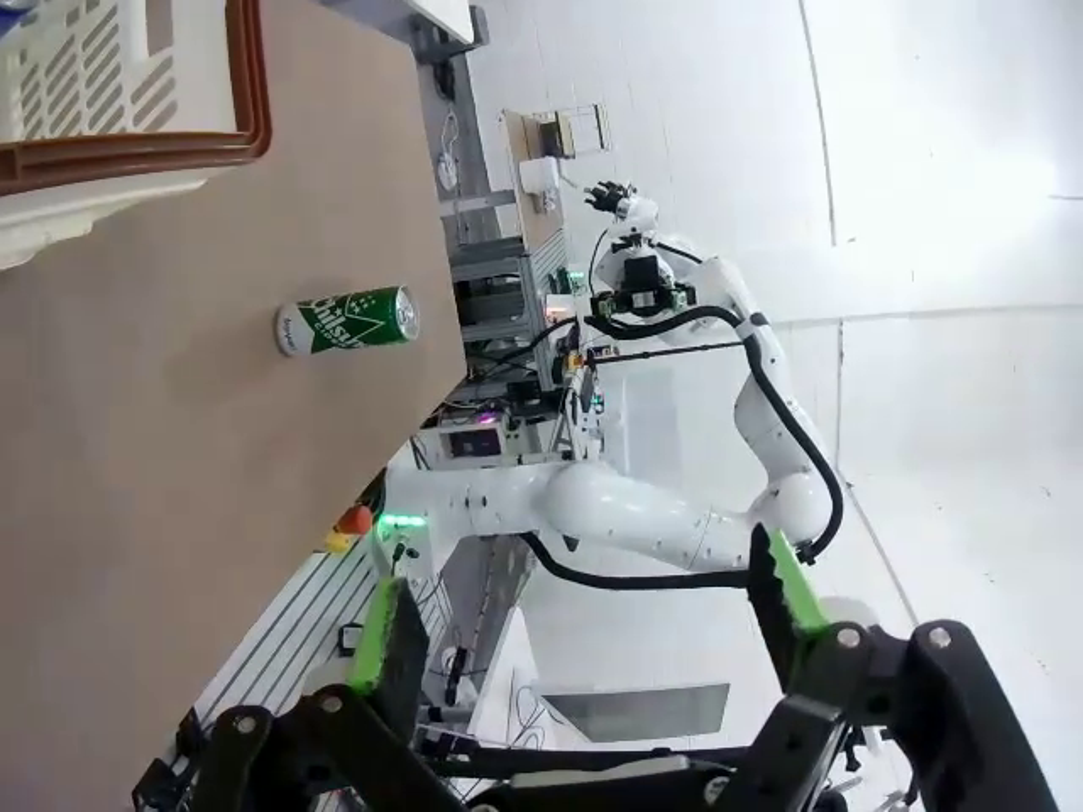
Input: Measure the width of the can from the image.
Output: approx. 2.0 inches
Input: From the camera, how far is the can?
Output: approx. 20.9 inches
